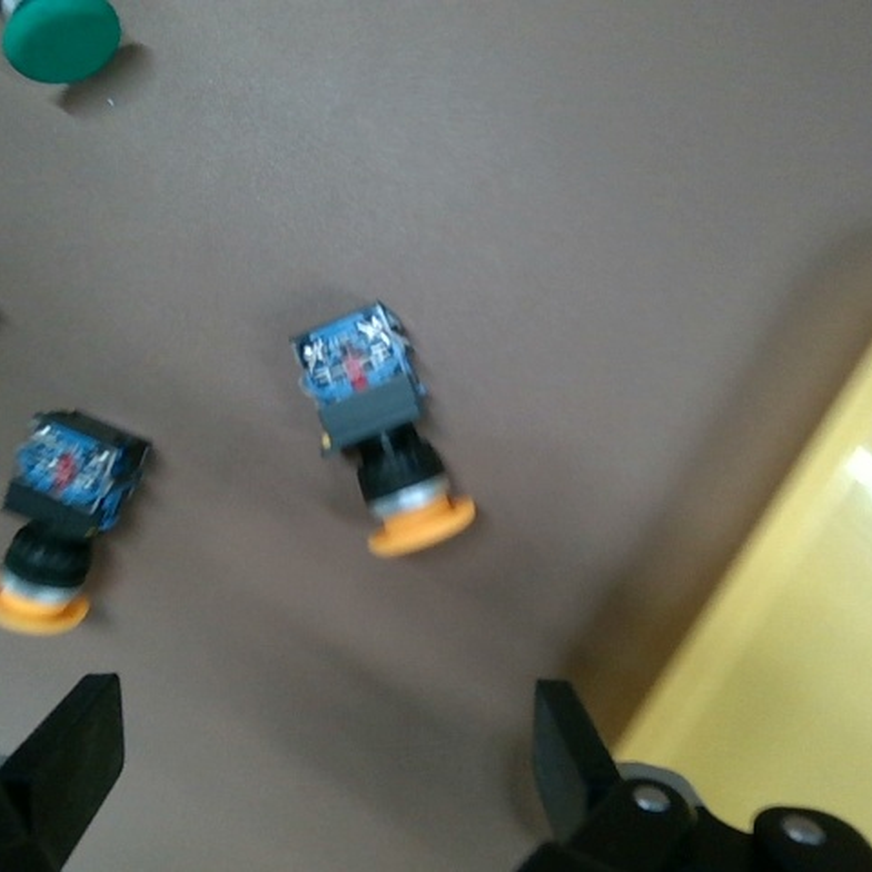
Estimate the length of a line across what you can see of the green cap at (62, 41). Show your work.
True size ≈ 3.7 cm
Endpoints: (4, 41), (118, 41)
Size in pixels = 118 - 4 = 114 px
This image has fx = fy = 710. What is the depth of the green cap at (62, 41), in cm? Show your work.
Distance from the camera = focal length * true size / size in pixels = 710 * 3.7 / 114 = 23.0 cm
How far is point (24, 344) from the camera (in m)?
0.270
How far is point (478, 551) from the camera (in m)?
0.263
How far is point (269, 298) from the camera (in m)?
0.258
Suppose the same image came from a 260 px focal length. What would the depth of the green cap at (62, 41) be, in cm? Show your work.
Distance from the camera = focal length * true size / size in pixels = 260 * 3.7 / 114 = 8.4 cm
